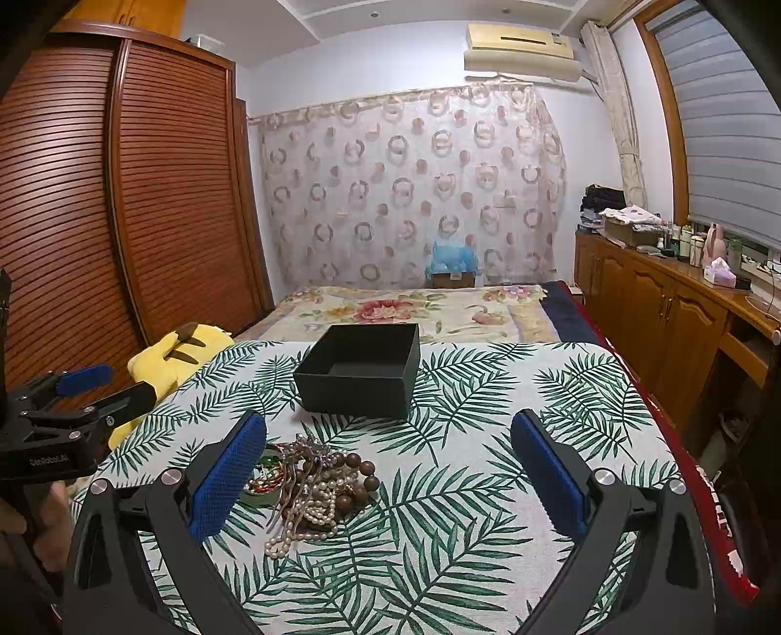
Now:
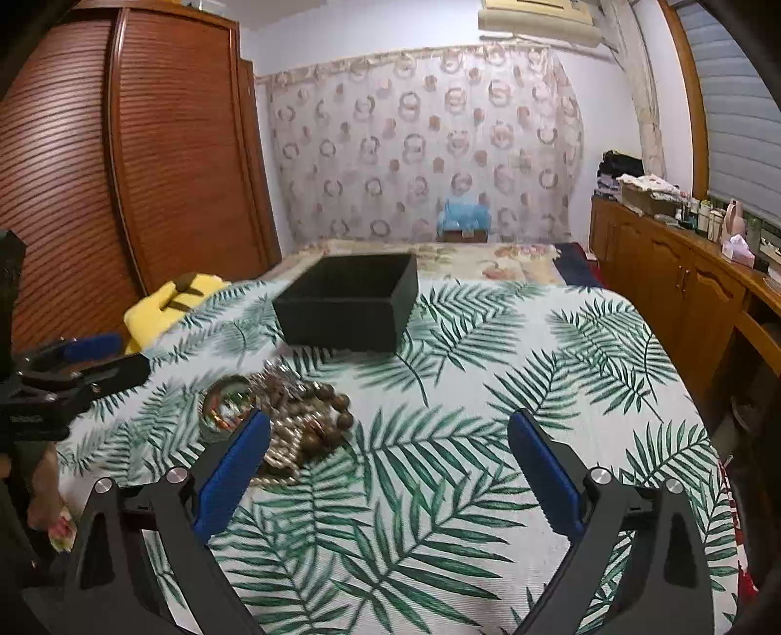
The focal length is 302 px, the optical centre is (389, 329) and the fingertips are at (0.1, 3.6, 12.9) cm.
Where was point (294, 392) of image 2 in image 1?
[327, 462]
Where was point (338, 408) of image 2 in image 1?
[365, 473]
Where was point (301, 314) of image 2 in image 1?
[319, 385]
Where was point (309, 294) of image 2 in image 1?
[326, 367]
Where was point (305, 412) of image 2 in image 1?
[337, 477]
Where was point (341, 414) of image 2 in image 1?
[368, 478]
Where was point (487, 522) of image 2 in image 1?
[492, 555]
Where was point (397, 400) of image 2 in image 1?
[411, 462]
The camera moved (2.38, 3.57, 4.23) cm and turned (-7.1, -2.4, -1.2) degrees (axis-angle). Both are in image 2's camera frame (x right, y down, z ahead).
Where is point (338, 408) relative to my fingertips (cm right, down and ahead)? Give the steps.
In image 1: (365, 473)
Lens distortion: small
Without the rotation = (365, 473) rotated by (7.1, 2.4, 1.2) degrees = (376, 429)
Shift in x = 376 − 338 = 38 px
Pixels from centre = 376 − 389 = -13 px
Depth = (focal length × move right − pixels from centre × move ahead) / shift = (302 × 2.38 − (-13) × 4.23) / 38 = (718.76 − (-54.99)) / 38 = 773.75 / 38 = 20.4 cm
Right of the camera ≈ -3.6 cm
Down from the camera ≈ 5.5 cm
From the fingertips = (right, down, depth) − fingertips = (-3.6, 5.5, 20.4) − (0.1, 3.6, 12.9) = (-3.7, 1.9, 7.5) cm
Between the fingers? no
